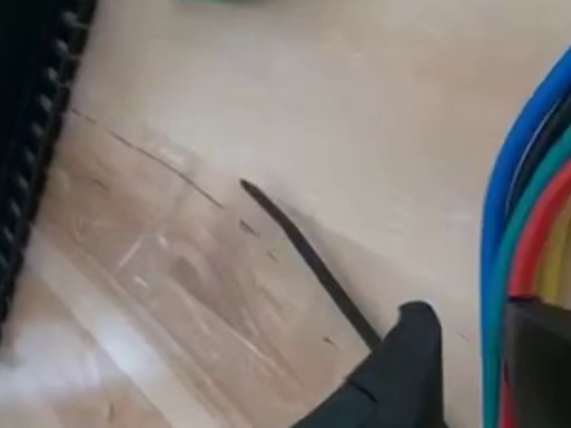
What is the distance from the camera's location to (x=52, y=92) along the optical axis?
0.312 metres

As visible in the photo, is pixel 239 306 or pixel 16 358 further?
pixel 16 358

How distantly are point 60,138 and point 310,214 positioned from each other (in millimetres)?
179

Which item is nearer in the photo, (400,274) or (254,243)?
(400,274)

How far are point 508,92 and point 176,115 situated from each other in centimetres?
13.8

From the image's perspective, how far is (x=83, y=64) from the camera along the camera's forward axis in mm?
304

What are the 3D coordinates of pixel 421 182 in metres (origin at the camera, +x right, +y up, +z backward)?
(0.034, 0.008, -0.150)

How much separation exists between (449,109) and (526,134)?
32mm

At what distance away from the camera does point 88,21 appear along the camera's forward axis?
0.304 metres

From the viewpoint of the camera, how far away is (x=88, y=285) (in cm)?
27.8

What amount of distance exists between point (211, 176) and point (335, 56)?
0.065 metres

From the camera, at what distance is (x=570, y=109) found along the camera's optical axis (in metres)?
0.112

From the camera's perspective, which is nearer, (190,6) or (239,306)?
(239,306)

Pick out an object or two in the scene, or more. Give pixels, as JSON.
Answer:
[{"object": "loose zip tie", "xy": [325, 281]}]

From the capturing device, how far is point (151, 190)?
0.809ft

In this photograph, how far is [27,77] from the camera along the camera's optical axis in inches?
12.37

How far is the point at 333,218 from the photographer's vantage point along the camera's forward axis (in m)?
0.172

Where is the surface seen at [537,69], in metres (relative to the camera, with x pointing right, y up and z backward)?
(0.055, 0.032, -0.128)
